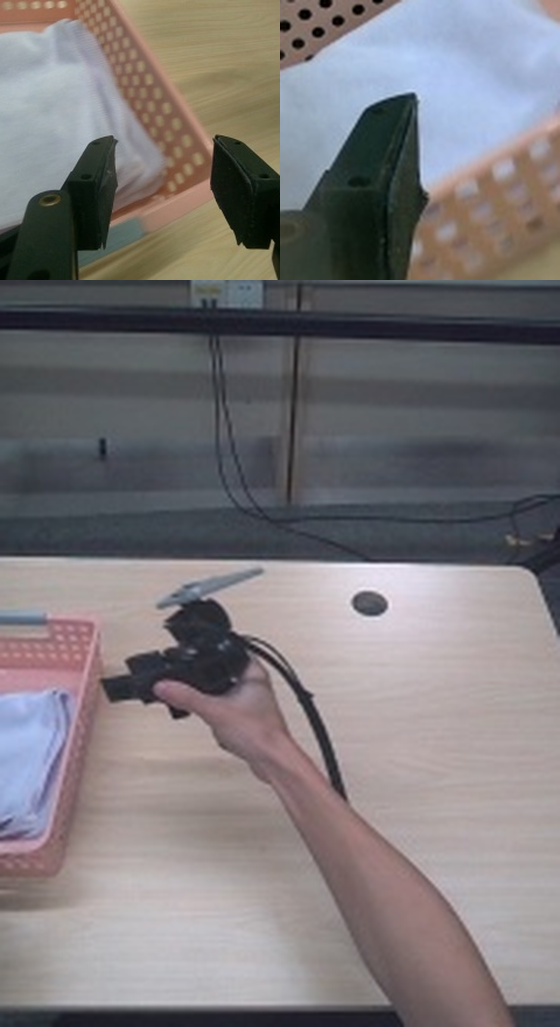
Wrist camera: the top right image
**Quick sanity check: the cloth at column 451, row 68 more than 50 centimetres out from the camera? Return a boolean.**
False

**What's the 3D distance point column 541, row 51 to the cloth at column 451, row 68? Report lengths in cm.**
5.6 centimetres.

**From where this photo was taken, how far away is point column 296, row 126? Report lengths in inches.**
12.2 inches.

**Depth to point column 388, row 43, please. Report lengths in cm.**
32.1 centimetres.

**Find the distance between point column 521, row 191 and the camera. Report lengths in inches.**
8.1 inches.

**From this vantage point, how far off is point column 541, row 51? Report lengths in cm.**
25.5 centimetres.

